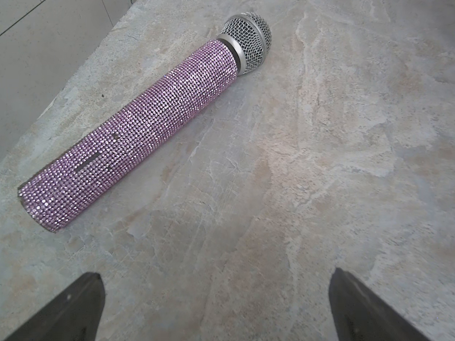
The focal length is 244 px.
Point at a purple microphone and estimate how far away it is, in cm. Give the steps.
Position in the image: (142, 124)
Opposite edges: (30, 215), (268, 25)
Size in pixels = sqrt((268 - 30)^2 + (215 - 25)^2) = 305 px
Real size ≈ 22.1 cm
Depth = focal length * real size / size in pixels = 244 * 22.1 / 305 = 17.7 cm
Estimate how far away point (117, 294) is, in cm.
14.8
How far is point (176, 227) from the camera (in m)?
0.17
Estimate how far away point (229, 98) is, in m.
0.23
